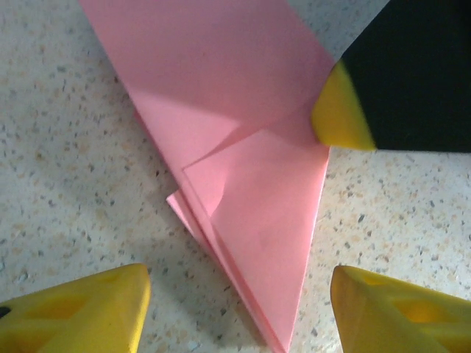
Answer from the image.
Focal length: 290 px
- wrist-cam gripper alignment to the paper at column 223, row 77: left 0.01 metres, up 0.05 metres
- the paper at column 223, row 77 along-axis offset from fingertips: 0.10 metres
